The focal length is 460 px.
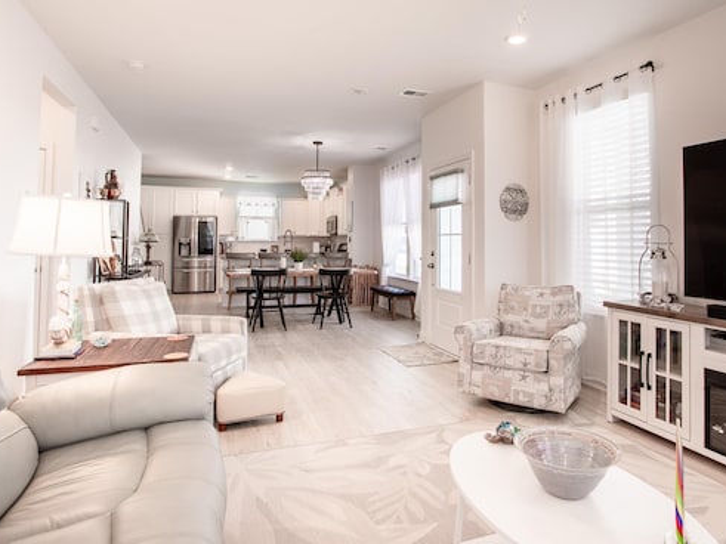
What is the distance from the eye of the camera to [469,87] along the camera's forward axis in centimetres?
448

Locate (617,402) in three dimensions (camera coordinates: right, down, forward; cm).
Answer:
(168, 86, 292)

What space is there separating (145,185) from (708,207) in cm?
1053

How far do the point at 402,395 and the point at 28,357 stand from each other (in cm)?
278

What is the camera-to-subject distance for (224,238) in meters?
10.8

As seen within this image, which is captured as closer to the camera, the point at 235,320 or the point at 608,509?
the point at 608,509

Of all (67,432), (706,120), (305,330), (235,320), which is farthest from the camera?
(305,330)

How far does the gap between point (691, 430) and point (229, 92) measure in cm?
479

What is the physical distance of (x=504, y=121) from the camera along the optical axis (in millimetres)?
4354

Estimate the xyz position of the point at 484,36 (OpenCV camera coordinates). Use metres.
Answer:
(0.91, -1.75, 3.36)

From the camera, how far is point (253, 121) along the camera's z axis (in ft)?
19.4

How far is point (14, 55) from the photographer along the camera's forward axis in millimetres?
3045

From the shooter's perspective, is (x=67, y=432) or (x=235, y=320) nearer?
(x=67, y=432)

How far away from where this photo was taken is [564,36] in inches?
131

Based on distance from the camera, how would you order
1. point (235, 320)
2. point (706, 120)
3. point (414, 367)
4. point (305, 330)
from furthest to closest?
point (305, 330), point (414, 367), point (235, 320), point (706, 120)

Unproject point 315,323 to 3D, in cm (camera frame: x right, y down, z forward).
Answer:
(-69, 76, 687)

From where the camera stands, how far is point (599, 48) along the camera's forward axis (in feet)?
11.5

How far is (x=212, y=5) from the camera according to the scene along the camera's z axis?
3.07 m

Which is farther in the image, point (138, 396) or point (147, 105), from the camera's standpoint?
point (147, 105)

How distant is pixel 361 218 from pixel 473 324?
580 cm

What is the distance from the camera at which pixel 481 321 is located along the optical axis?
11.5ft

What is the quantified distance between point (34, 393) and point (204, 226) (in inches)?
365

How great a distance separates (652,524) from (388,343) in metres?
4.32
